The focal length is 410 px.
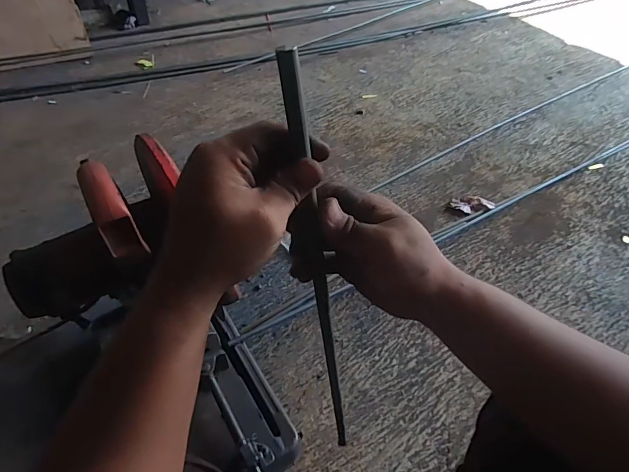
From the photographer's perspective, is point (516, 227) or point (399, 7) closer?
point (516, 227)

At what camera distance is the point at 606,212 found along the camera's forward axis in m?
1.21

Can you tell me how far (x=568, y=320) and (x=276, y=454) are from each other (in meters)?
0.75

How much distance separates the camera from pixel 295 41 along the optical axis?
1.94 meters

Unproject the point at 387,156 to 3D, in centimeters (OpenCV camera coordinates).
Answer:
(24.0, -26.0, 135.5)

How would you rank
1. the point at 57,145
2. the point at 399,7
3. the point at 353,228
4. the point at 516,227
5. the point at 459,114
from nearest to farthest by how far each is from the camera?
the point at 353,228, the point at 516,227, the point at 57,145, the point at 459,114, the point at 399,7

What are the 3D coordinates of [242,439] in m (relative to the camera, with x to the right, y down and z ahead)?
(-0.120, 0.339, 0.688)

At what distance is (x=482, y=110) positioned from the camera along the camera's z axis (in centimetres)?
155.2

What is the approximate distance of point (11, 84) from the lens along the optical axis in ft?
5.03

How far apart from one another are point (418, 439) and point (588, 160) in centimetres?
111.3

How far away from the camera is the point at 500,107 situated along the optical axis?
1567mm

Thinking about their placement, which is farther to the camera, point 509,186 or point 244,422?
point 509,186

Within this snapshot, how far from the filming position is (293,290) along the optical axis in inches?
39.62

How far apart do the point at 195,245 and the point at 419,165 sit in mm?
1196

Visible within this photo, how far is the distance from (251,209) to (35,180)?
4.485 ft

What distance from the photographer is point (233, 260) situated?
238 mm

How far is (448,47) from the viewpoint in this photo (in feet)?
6.17

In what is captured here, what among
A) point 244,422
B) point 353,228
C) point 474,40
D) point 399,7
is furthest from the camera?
point 399,7

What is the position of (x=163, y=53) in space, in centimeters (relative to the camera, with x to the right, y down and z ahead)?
(-65.3, -78.8, 177.8)

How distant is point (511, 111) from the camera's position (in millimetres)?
1549

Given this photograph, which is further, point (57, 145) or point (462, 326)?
point (57, 145)

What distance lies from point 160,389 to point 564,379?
27.6 centimetres

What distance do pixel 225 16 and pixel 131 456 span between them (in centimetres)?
225.5
